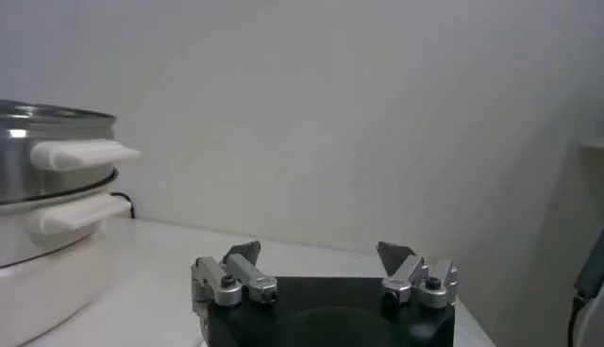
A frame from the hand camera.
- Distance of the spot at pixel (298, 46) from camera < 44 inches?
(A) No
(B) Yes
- (B)
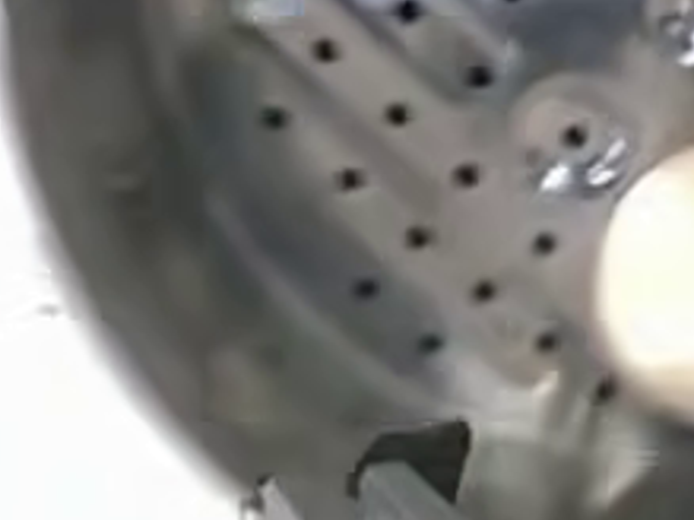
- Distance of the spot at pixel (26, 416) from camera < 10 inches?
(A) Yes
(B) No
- (B)
